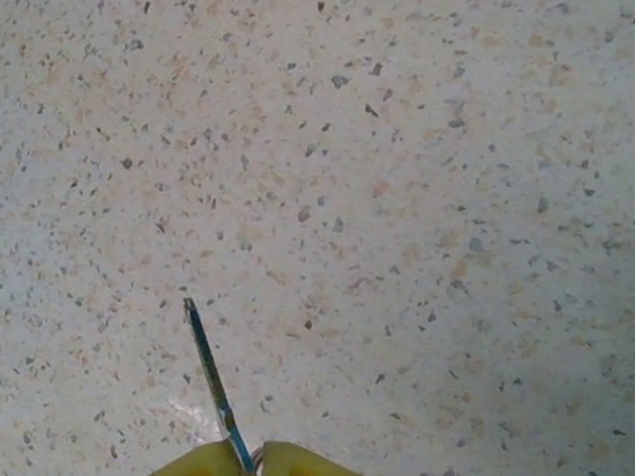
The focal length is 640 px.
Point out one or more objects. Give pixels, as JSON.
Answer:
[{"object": "thin silvery key", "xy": [213, 389]}]

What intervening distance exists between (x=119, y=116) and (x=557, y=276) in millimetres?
132

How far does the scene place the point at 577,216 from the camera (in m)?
0.14

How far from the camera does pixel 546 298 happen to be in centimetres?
13.7

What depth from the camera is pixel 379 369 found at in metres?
0.15

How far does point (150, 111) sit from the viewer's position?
187mm

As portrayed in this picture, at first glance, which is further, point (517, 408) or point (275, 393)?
point (275, 393)

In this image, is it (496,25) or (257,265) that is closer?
(496,25)

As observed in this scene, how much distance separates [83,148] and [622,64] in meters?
0.15

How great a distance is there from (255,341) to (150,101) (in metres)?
0.08

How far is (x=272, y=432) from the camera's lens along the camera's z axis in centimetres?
16.2

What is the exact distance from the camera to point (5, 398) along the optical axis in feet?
0.68

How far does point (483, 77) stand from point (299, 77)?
46mm

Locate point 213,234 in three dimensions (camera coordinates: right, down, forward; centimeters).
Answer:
(-2.9, -0.1, 17.4)

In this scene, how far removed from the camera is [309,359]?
15.9cm

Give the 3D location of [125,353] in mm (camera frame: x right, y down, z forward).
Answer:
(-57, 34, 184)

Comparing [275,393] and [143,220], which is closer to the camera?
[275,393]

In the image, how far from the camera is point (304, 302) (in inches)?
6.33
